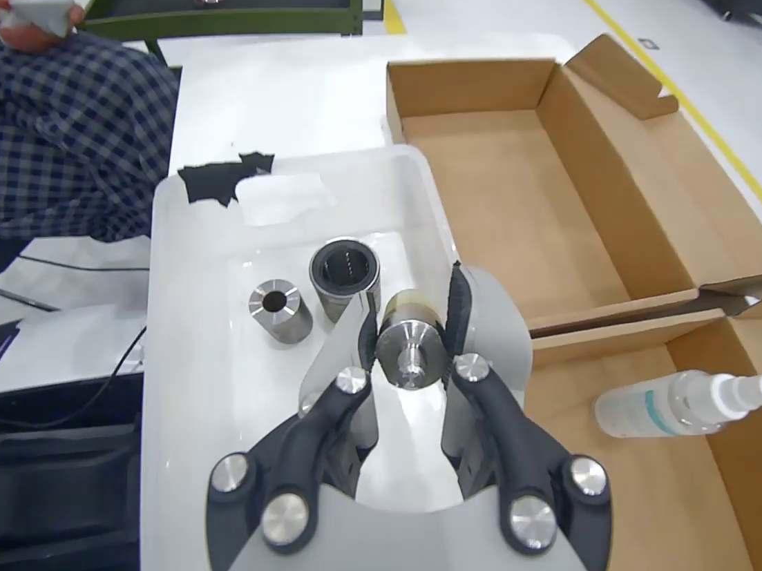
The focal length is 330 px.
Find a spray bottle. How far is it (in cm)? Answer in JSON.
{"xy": [678, 402], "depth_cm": 19.5}
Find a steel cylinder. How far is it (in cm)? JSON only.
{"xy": [407, 348], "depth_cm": 10.8}
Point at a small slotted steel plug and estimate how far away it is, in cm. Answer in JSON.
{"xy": [280, 308], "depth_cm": 26.1}
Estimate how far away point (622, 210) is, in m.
0.326
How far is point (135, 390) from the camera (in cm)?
50.6
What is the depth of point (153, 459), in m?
0.160
